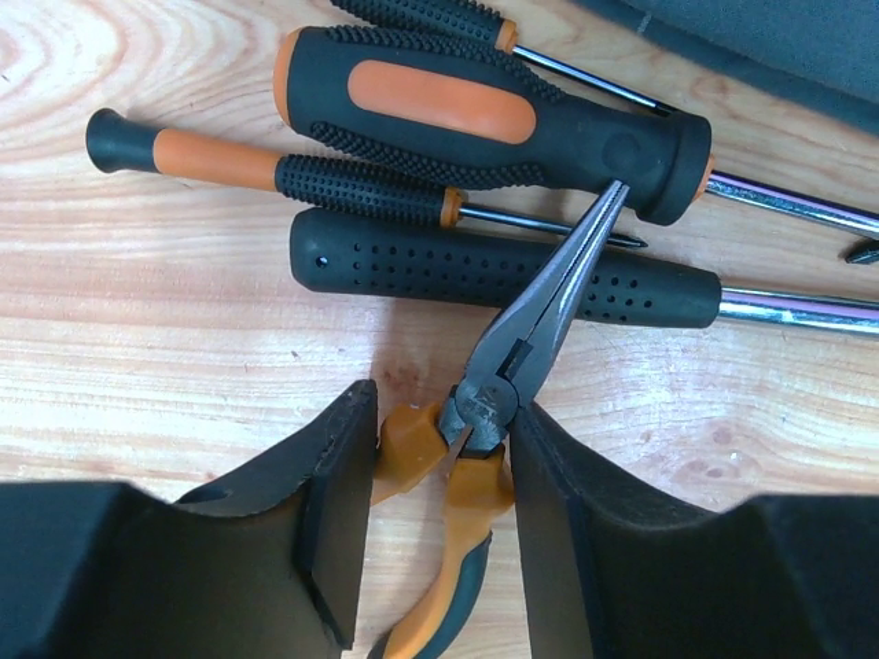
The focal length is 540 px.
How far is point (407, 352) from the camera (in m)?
0.154
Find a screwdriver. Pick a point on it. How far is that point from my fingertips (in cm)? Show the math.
Where the fingertips would meet: pixel (445, 401), depth ≈ 14.9 cm
Screwdriver: pixel (349, 186), depth ≈ 13.3 cm
Forward = object depth - fingertip depth = 13.3 - 14.9 = -1.6 cm
Right of the fingertips ≈ -2.4 cm
Down from the fingertips ≈ -5.5 cm
Distance = sqrt(forward^2 + right^2 + down^2) = sqrt((-1.6)^2 + (-2.4)^2 + (-5.5)^2) = 6.2 cm
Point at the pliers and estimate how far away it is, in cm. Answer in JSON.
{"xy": [511, 363], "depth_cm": 12.5}
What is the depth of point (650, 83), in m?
0.131
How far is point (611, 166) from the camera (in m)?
0.116
